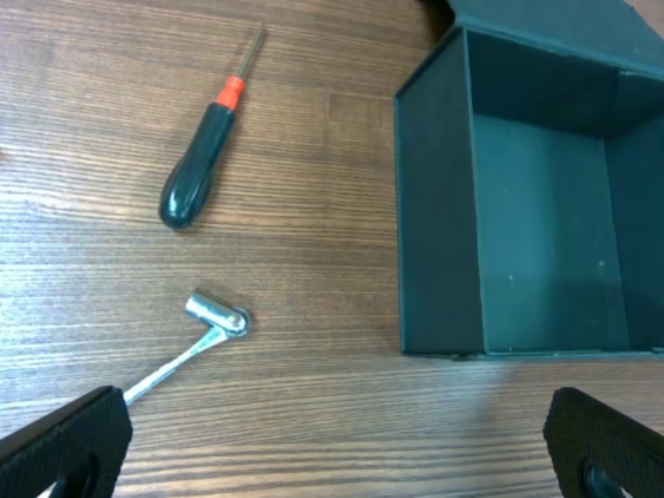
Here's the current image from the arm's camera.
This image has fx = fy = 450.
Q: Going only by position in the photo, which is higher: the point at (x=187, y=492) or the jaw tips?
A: the jaw tips
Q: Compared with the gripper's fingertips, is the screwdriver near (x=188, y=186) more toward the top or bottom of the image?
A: top
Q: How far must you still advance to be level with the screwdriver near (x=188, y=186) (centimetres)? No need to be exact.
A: 16 cm
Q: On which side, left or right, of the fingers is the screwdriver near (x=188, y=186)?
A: left
